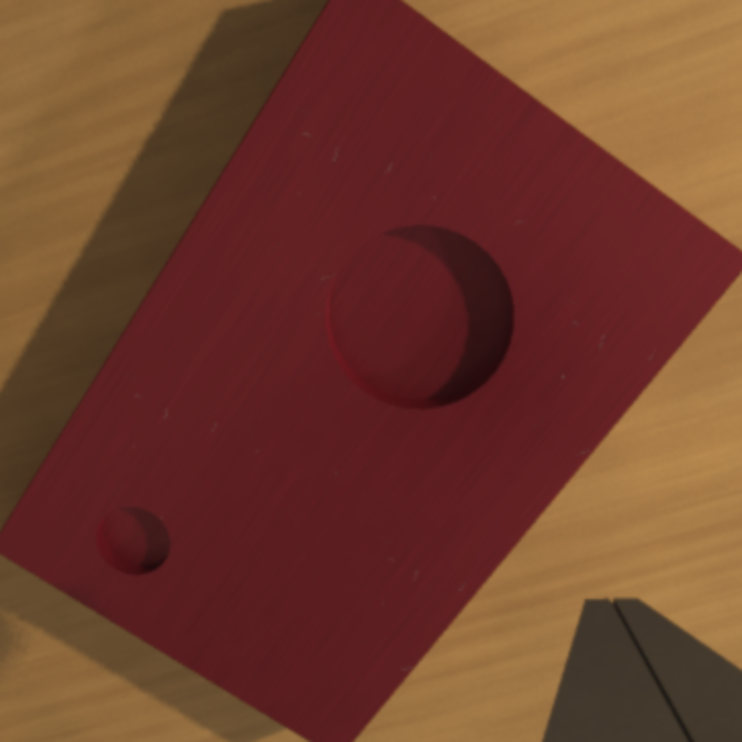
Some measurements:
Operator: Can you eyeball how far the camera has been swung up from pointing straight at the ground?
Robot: 16 deg
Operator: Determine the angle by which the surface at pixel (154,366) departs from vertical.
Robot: 90 deg
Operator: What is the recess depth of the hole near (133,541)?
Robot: 0.005 m
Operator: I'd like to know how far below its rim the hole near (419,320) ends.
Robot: 0.007 m
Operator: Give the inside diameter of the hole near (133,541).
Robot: 0.018 m
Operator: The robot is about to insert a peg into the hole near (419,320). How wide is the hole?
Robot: 0.040 m
